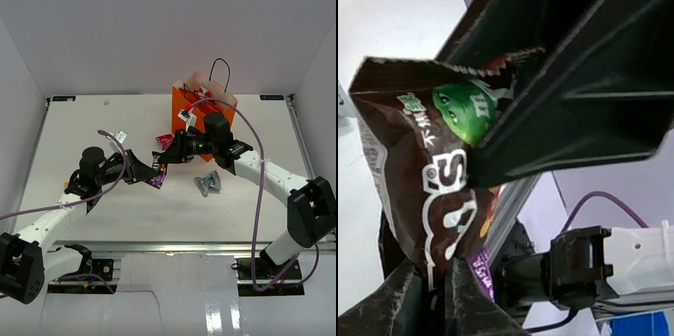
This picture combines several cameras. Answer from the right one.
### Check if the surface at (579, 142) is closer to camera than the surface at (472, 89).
No.

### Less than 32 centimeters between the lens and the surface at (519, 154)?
Yes.

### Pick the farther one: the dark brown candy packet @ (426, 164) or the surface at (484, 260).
The surface at (484, 260).

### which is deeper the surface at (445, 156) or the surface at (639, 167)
The surface at (639, 167).

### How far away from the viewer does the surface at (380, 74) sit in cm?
11.3 centimeters.

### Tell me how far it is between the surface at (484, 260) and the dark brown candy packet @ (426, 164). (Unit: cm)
4.9 centimeters.

